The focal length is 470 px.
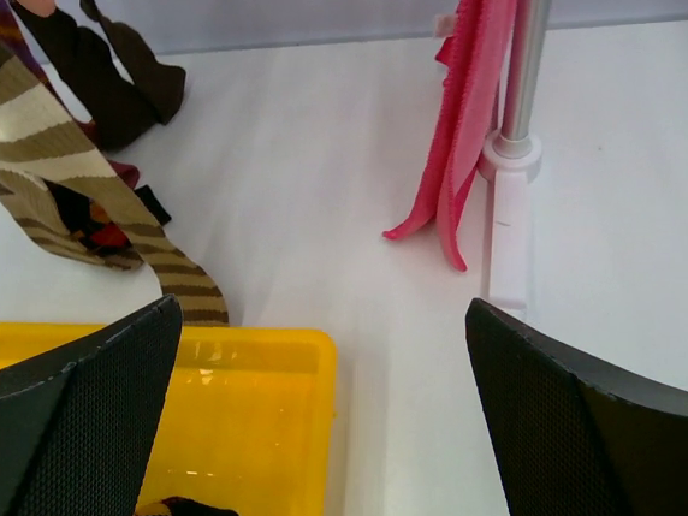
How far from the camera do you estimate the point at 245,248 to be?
18.26 inches

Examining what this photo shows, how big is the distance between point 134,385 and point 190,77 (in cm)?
60.5

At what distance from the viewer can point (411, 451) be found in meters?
0.346

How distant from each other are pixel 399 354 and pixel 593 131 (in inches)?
12.18

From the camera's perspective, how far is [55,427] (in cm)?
8.1

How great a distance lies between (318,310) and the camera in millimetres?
417

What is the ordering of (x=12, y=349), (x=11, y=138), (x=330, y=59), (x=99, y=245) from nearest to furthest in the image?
(x=11, y=138) < (x=12, y=349) < (x=99, y=245) < (x=330, y=59)

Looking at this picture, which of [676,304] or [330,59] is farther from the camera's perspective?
[330,59]

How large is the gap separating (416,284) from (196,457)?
22.8cm

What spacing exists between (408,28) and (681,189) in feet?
1.248

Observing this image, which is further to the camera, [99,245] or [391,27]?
[391,27]

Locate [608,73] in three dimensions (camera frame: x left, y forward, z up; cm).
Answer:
(-29.3, 52.5, 20.4)

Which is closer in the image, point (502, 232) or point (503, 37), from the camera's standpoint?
point (503, 37)

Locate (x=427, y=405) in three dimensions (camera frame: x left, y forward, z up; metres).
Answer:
(-0.064, 0.362, -0.113)

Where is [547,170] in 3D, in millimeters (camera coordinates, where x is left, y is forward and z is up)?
(-199, 464, 86)

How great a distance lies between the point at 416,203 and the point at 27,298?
40.2cm

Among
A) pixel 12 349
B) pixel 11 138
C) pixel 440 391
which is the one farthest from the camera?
pixel 12 349

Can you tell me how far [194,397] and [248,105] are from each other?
1.187 ft

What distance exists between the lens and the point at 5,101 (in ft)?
0.828

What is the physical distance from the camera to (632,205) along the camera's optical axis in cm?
43.1

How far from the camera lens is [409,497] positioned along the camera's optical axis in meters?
0.331

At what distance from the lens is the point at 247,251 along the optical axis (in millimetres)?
461

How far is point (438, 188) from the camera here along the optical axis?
1.194 feet
